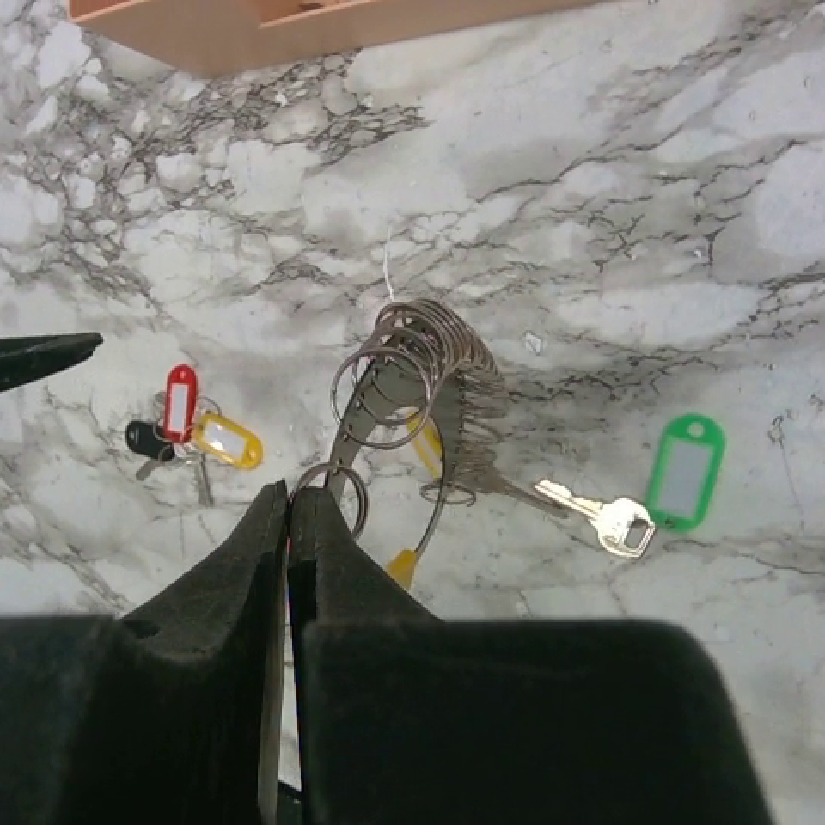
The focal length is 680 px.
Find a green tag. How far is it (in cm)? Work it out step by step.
Pixel: (691, 447)
Edges: (671, 530), (699, 416)
Span in the image = √((699 − 671)² + (530 − 416)²) = 117 px
True span ≈ 4.7 cm
Distance from the camera = focal length × true span / span in the image = 680 × 4.7 / 117 = 27.3 cm
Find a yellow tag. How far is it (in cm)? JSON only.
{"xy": [217, 433], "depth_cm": 40.4}
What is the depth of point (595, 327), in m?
0.29
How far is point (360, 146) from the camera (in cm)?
34.0
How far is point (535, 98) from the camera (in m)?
0.29
